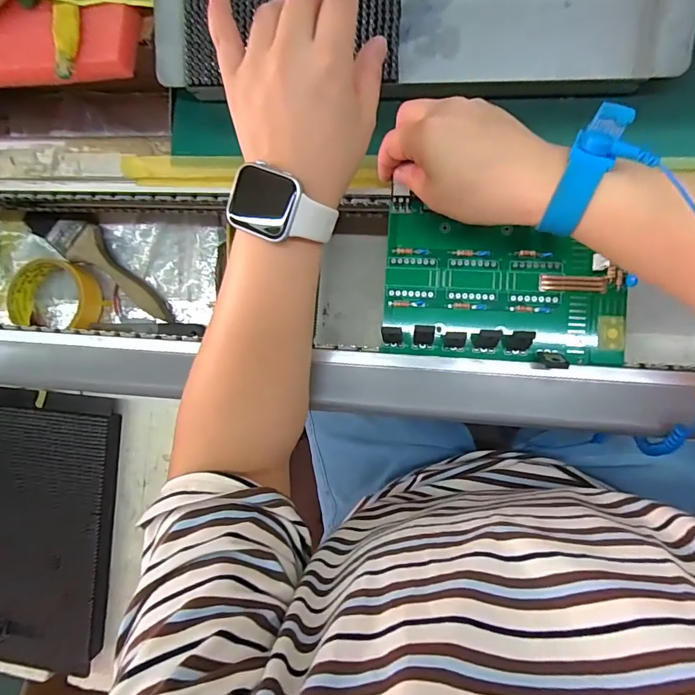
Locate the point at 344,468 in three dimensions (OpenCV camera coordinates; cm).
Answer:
(-0.3, 13.4, 48.4)

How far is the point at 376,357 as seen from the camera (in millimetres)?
342

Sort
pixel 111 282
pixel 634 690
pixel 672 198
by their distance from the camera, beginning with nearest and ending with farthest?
pixel 634 690, pixel 672 198, pixel 111 282

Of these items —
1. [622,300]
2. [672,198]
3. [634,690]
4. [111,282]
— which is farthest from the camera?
[111,282]

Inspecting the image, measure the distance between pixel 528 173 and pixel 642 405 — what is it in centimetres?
19.0

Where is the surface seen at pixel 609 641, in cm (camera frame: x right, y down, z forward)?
(11.6, 13.1, 19.4)

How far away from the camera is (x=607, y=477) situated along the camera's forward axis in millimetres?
471

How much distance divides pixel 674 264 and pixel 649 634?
180 millimetres

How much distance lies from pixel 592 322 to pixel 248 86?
0.283 m

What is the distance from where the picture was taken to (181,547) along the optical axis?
25.6cm

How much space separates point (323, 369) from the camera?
334mm

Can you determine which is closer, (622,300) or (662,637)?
(662,637)

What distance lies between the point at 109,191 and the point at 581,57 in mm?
392

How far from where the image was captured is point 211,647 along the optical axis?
0.659 ft

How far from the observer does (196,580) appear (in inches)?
9.30

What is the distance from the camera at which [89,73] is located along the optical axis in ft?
1.107

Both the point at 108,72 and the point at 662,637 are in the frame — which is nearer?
the point at 662,637

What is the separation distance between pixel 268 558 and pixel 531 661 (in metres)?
0.144

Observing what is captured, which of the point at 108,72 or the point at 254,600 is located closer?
the point at 254,600

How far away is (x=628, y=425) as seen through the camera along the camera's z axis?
0.318 m

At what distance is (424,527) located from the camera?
27.9cm

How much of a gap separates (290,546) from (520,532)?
0.145 m

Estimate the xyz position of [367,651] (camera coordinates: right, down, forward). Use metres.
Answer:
(0.009, 0.141, 0.202)
